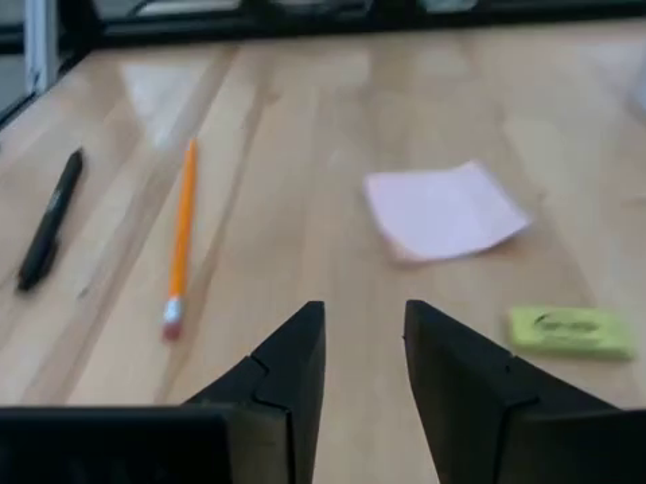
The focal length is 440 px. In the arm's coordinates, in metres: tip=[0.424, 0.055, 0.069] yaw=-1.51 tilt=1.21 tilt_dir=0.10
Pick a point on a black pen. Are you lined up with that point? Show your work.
Black pen: pixel (37, 266)
Spot straight below the gripper: (369, 451)
Offset right in the picture ≈ -0.173 m
Offset up in the picture ≈ 0.099 m
Picture right, in the arm's axes = (cos(yaw), sin(yaw)) = (cos(-1.51), sin(-1.51)) = (0.061, -0.998)
Picture up, in the arm's axes = (-sin(yaw), cos(yaw)) = (0.998, 0.061)
Move = offset right × picture right + offset up × picture up = -0.173 × (0.061, -0.998) + 0.099 × (0.998, 0.061) = (0.088, 0.179) m
Goal = tip + move = (0.424, 0.055) + (0.088, 0.179) = (0.512, 0.234) m
Distance to move = √(0.088² + 0.179²) = 0.199 m
Lined up (within 0.02 m)? 0.199 ≥ 0.02, so no
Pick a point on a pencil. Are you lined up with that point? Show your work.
Pencil: pixel (189, 175)
Spot straight below the gripper: (369, 451)
Offset right in the picture ≈ -0.108 m
Offset up in the picture ≈ 0.183 m
Picture right, in the arm's axes = (cos(yaw), sin(yaw)) = (cos(-1.51), sin(-1.51)) = (0.061, -0.998)
Picture up, in the arm's axes = (-sin(yaw), cos(yaw)) = (0.998, 0.061)
Move = offset right × picture right + offset up × picture up = -0.108 × (0.061, -0.998) + 0.183 × (0.998, 0.061) = (0.176, 0.119) m
Goal = tip + move = (0.424, 0.055) + (0.176, 0.119) = (0.600, 0.174) m
Distance to move = √(0.176² + 0.119²) = 0.212 m
Lined up (within 0.02 m)? 0.212 ≥ 0.02, so no
